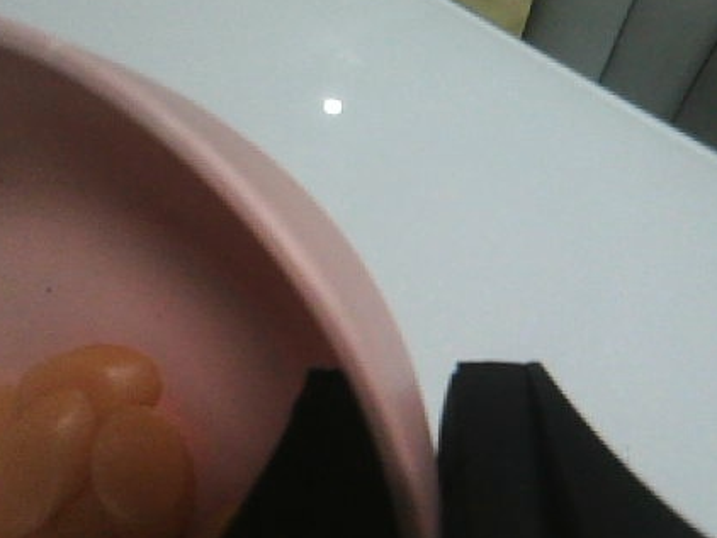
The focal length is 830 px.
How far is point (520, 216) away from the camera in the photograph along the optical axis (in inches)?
20.61

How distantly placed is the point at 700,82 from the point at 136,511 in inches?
42.24

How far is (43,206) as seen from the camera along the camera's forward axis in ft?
0.478

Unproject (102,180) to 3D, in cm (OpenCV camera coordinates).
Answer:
(-4.1, -1.4, 13.8)

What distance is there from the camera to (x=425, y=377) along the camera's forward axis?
1.367ft

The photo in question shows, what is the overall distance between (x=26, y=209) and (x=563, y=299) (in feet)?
1.227

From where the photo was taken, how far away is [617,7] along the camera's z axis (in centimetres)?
105.3

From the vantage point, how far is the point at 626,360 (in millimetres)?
450

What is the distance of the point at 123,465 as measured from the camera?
0.515ft

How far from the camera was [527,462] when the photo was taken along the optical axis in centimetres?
9.6

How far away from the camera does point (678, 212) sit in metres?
0.555

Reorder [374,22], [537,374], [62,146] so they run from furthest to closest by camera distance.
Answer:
[374,22] > [62,146] > [537,374]

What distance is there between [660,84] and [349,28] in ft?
1.972

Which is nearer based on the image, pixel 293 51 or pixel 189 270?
pixel 189 270

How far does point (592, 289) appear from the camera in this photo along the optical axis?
1.597ft

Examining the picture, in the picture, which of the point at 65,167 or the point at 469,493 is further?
the point at 65,167

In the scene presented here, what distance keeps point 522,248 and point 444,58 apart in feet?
0.704

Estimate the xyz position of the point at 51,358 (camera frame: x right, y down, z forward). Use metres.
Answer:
(-0.057, 0.016, 0.161)

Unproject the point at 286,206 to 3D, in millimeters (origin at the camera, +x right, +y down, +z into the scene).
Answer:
(-9, -8, 101)

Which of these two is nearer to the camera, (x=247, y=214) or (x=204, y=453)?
(x=247, y=214)

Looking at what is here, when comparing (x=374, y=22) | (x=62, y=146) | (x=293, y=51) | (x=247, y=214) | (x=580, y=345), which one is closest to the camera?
(x=247, y=214)

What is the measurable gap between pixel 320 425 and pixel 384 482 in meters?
0.011

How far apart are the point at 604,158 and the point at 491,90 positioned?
10.1 centimetres
